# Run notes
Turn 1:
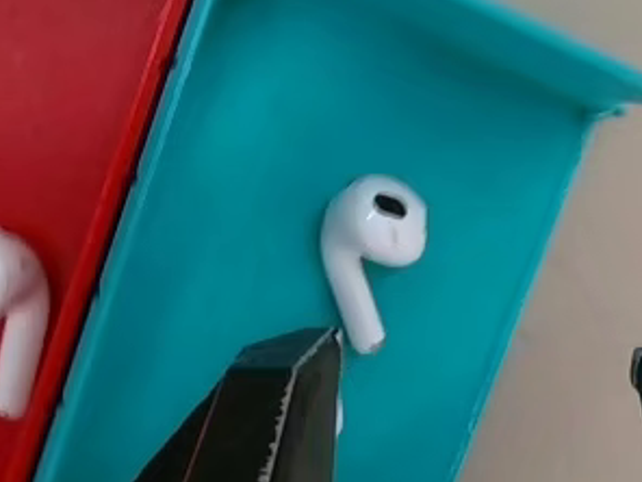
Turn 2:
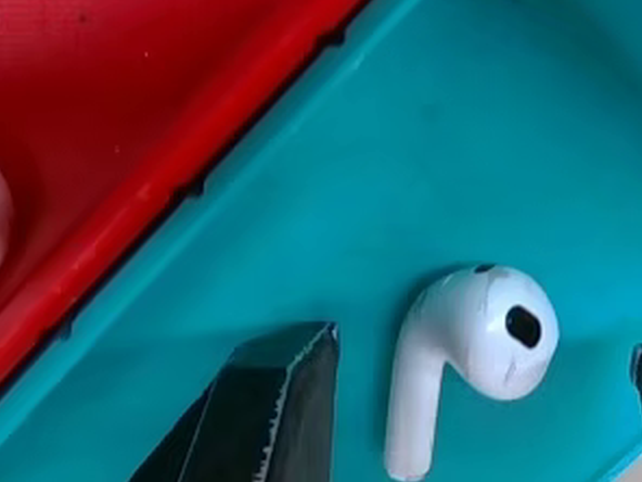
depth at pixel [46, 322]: 75 millimetres
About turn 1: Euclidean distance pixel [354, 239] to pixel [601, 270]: 50 millimetres
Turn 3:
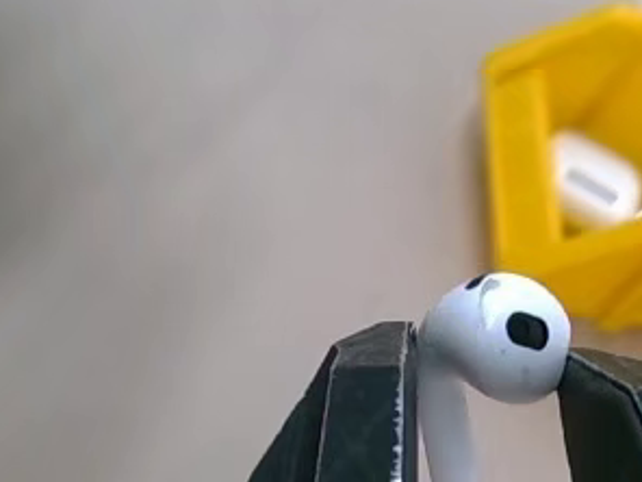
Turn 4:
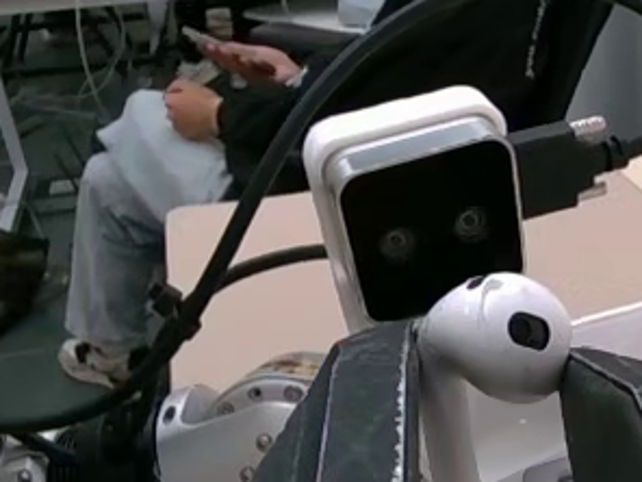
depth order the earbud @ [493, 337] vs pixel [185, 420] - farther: pixel [185, 420]
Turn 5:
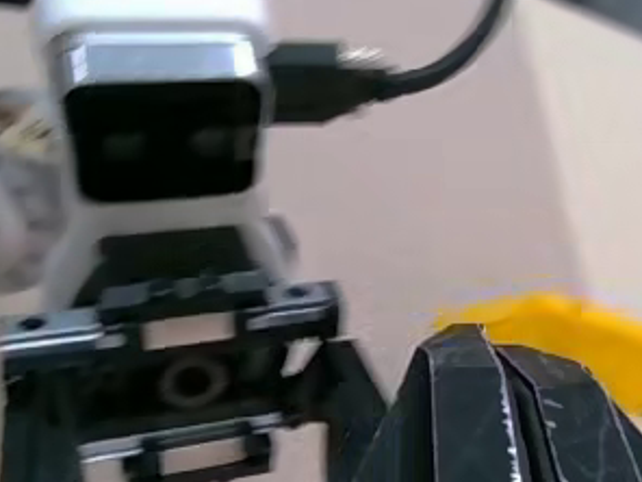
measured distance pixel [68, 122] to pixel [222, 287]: 46 millimetres
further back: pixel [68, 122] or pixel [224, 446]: pixel [224, 446]
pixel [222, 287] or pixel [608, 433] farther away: pixel [222, 287]
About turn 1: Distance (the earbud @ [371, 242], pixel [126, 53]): 48 millimetres
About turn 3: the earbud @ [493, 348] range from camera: 94 millimetres
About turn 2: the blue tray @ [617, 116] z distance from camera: 102 millimetres
